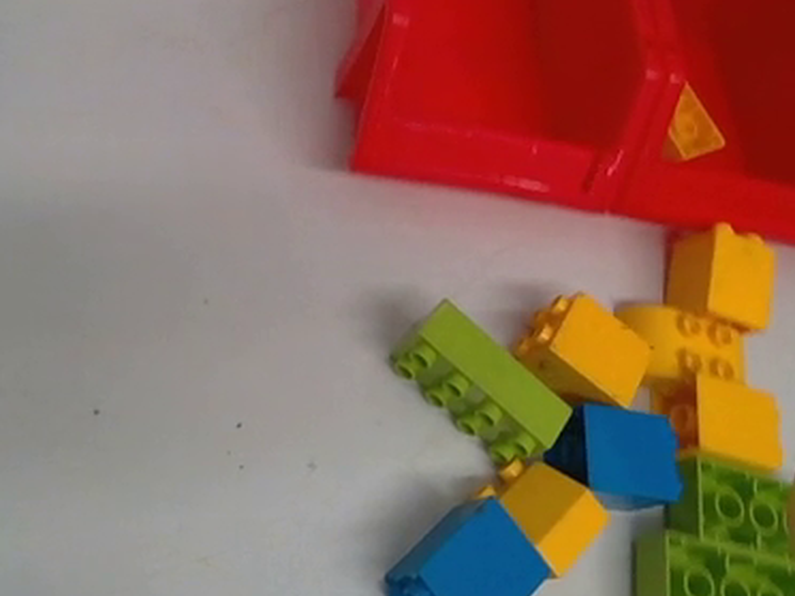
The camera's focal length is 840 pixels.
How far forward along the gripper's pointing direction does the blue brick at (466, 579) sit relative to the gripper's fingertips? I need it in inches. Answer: ~4.7 inches.
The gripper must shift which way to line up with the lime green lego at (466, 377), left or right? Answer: Right.
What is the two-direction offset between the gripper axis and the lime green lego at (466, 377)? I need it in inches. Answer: 1.5 inches to the right, then 5.0 inches down.
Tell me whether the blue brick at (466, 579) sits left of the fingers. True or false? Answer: False.
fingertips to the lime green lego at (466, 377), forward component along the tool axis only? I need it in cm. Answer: ~17.6 centimetres.
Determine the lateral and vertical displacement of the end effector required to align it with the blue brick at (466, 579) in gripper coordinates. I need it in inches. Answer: 1.3 inches to the right, then 6.5 inches down.
